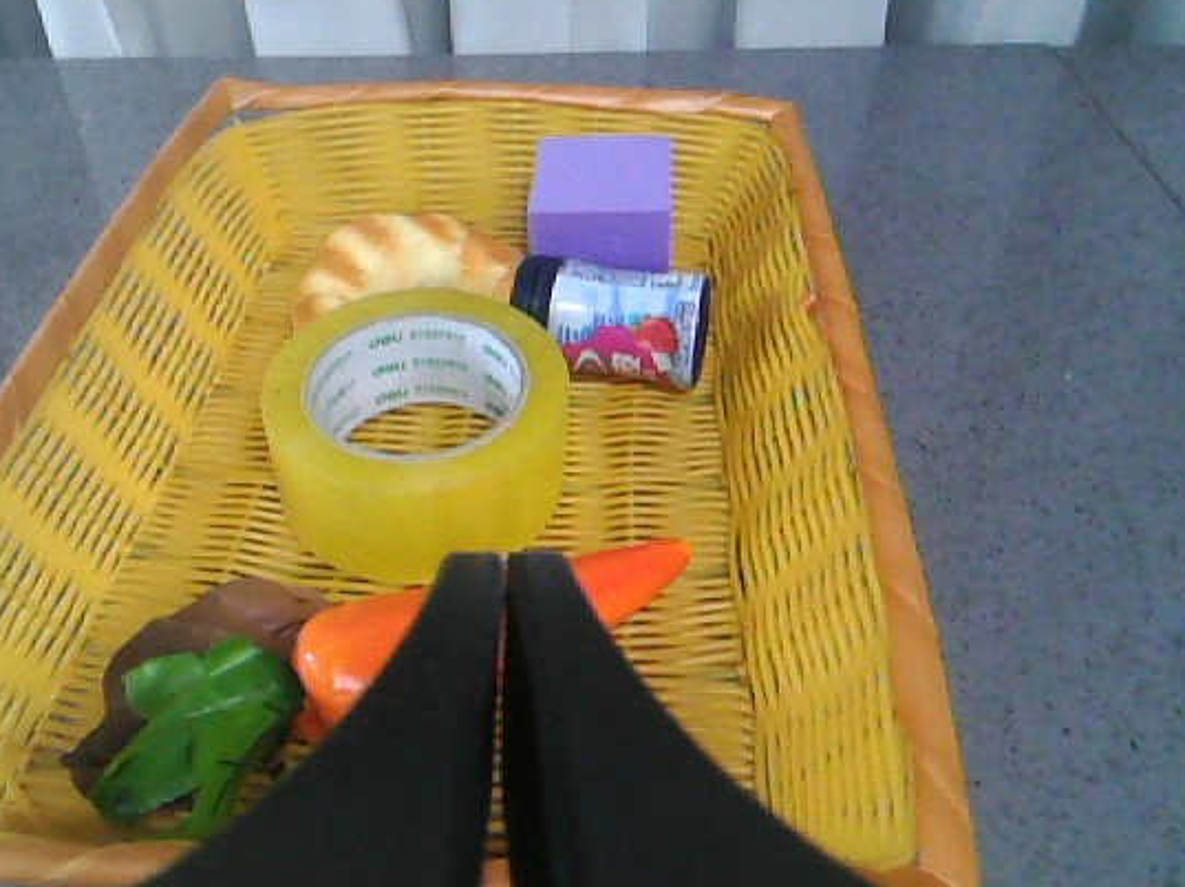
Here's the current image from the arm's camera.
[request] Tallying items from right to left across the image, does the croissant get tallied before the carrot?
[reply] no
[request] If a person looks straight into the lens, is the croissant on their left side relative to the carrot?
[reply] no
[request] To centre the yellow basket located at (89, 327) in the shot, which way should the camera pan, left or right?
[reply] left
